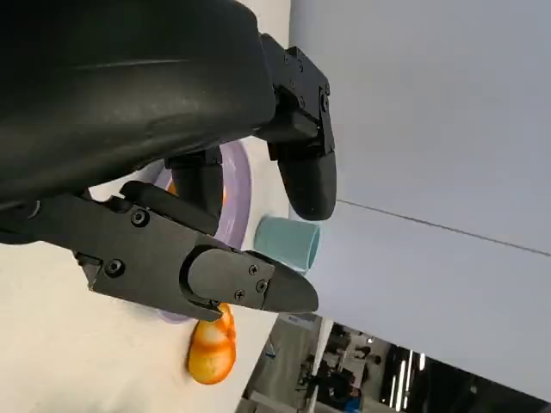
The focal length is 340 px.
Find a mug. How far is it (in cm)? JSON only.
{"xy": [288, 243], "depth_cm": 55.3}
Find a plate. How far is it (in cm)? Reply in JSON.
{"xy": [238, 194], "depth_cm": 43.3}
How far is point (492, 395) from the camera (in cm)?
341.8
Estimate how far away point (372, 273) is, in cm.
73.6
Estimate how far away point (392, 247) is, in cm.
67.4
